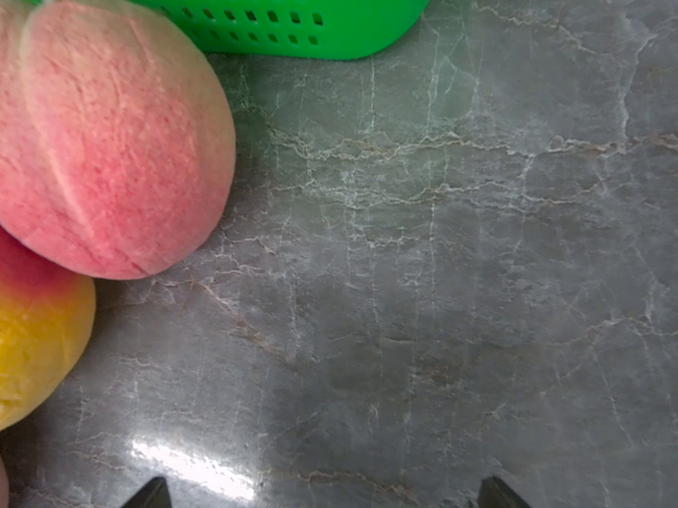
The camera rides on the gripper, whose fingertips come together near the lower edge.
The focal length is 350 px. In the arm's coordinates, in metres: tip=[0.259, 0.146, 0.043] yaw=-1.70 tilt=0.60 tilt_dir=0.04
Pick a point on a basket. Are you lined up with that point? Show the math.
Basket: pixel (328, 27)
Where the gripper would land if lowered straight down: (331, 459)
Error right in the picture ≈ 0.001 m
Error up in the picture ≈ 0.137 m
Picture right, in the arm's axes = (cos(yaw), sin(yaw)) = (cos(-1.70), sin(-1.70)) = (-0.129, -0.992)
Picture up, in the arm's axes = (-sin(yaw), cos(yaw)) = (0.992, -0.129)
Move = error right * picture right + error up * picture up = 0.001 * (-0.129, -0.992) + 0.137 * (0.992, -0.129) = (0.136, -0.019) m
Goal = tip + move = (0.259, 0.146) + (0.136, -0.019) = (0.395, 0.127) m
Distance to move = sqrt(0.136^2 + (-0.019)^2) = 0.137 m
Lined up (within 0.02 m)? 0.137 >= 0.02, so no
